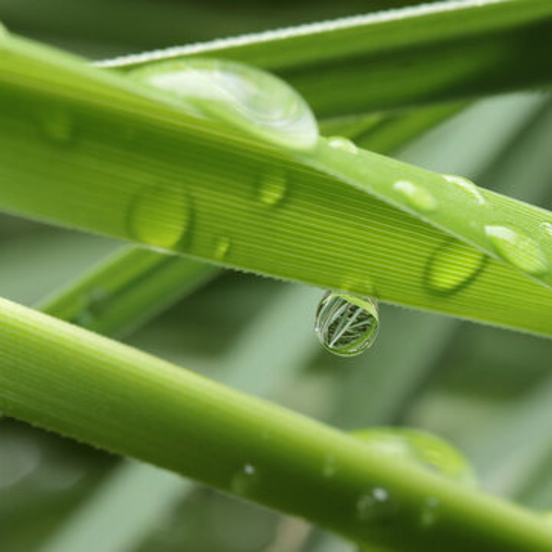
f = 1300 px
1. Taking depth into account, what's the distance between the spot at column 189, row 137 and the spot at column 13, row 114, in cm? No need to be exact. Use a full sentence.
The distance separating the spot at column 189, row 137 and the spot at column 13, row 114 is roughly 1 cm.
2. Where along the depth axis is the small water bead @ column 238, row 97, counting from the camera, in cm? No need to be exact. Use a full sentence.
Seen from the camera, the small water bead @ column 238, row 97 lies at a depth of 7 cm.
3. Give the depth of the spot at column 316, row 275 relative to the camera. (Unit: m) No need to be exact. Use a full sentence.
From the lens, the spot at column 316, row 275 is about 0.07 m away.
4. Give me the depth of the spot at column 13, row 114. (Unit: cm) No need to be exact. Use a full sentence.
The distance from the camera to the spot at column 13, row 114 is 7 cm.
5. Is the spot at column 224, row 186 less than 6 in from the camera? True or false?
True.
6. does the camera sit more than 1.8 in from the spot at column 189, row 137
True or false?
True.
